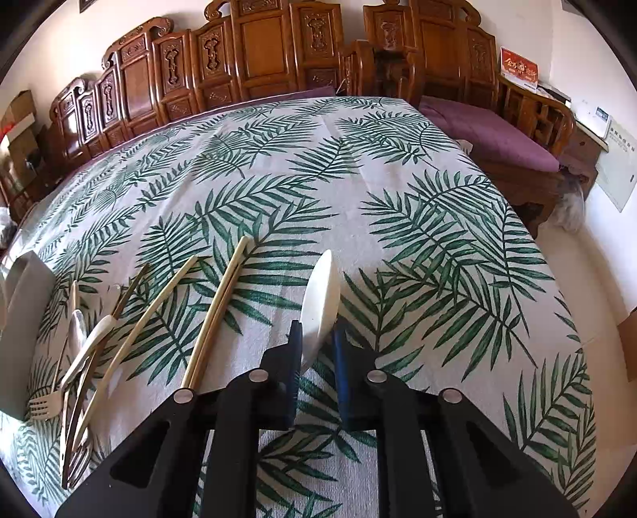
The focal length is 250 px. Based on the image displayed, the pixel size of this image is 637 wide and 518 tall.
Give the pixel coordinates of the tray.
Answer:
[24,319]

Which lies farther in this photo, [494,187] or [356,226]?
[494,187]

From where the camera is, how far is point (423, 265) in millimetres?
154

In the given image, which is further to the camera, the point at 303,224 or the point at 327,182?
the point at 327,182

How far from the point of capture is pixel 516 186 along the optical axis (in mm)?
560

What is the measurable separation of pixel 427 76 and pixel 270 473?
130.8 centimetres

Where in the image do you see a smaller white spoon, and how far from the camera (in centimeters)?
(321, 299), 11.5 centimeters

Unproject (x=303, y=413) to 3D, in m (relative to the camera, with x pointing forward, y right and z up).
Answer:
(0.106, -0.007, -0.071)

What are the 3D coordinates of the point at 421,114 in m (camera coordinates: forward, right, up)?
(0.347, 0.187, 0.275)

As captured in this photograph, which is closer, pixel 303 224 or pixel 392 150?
pixel 303 224

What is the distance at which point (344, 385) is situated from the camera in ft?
0.25

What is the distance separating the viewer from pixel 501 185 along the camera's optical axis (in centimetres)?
56.2

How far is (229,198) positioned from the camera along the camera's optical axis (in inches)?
8.44

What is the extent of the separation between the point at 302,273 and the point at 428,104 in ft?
2.79

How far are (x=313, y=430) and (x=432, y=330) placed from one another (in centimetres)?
8.4

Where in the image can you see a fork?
[44, 407]

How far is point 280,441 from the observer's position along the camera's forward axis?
9.7 centimetres

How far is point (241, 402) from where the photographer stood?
6.4 cm

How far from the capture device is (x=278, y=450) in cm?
9.4
